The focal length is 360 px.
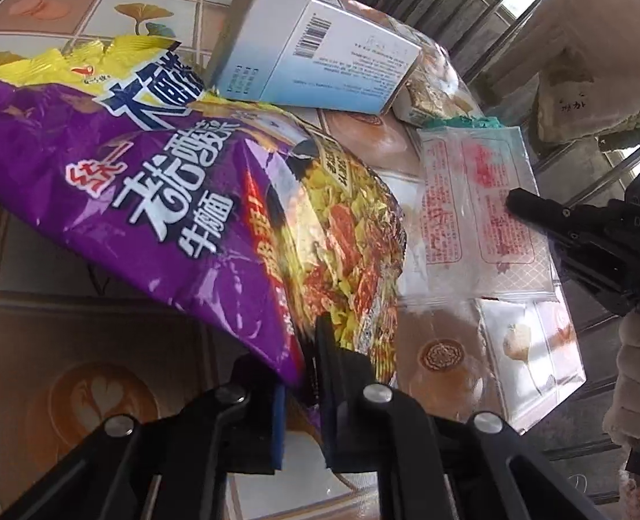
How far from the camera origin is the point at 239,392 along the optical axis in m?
0.078

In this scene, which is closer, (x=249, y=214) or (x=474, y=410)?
(x=249, y=214)

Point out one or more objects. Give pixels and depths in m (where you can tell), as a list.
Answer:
- purple noodle bag [157, 198]
- bench [24, 344]: 0.104 m
- white-blue box [313, 54]: 0.203 m

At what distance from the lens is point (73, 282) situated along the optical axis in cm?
12.7

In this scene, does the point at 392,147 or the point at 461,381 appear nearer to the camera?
the point at 461,381

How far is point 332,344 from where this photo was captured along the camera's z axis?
9.9cm

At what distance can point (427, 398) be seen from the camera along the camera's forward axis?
19.3 cm

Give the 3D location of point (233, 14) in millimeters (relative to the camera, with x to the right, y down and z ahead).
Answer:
(-47, -138, 161)

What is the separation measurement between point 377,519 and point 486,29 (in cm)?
143.2

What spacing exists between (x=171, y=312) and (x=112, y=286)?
30 millimetres

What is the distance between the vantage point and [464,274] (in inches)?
8.45

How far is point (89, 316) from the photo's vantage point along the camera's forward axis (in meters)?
0.126

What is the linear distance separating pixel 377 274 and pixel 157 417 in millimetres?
110

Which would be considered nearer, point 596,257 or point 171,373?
point 171,373

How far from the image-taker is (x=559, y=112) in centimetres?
70.3

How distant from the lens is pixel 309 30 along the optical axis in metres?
0.185

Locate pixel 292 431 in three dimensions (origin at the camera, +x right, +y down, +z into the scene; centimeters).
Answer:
(-1.1, 7.9, 15.0)

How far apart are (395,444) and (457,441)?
0.062 feet
